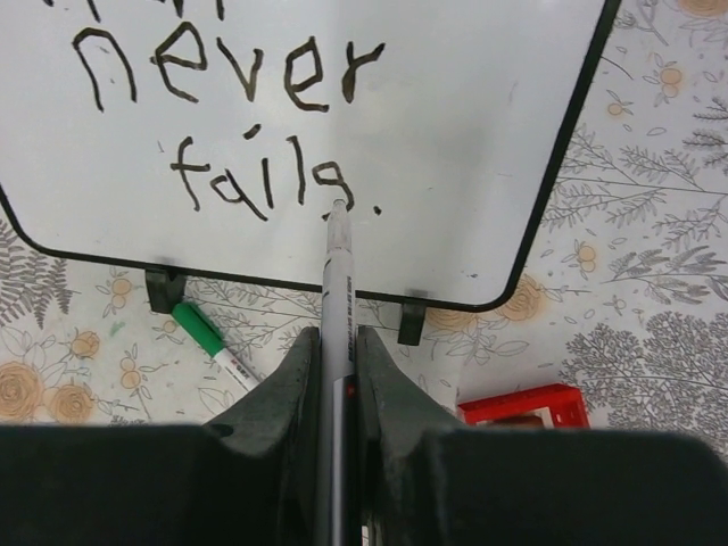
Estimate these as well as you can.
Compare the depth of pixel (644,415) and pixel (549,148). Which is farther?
pixel (644,415)
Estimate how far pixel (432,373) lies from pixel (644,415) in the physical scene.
about 128 millimetres
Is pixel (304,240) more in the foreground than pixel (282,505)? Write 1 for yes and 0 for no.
0
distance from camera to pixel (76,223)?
about 280 millimetres
